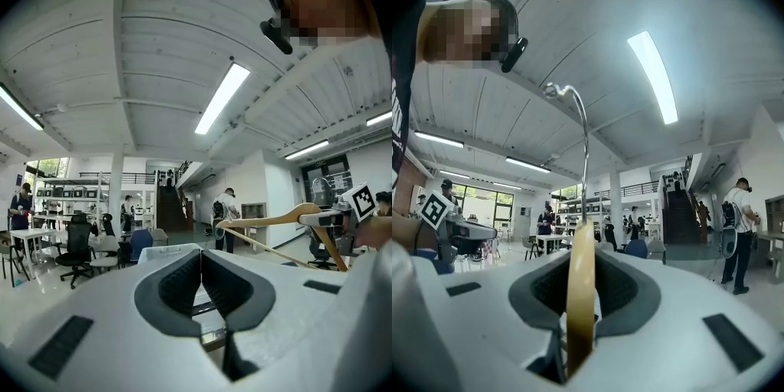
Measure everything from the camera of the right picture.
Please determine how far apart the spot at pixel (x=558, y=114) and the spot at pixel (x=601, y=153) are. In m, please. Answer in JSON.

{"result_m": 1.58}

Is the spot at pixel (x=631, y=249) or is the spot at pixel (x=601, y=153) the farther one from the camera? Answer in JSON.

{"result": "spot at pixel (x=601, y=153)"}

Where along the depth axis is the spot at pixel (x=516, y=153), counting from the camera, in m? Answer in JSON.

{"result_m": 2.61}

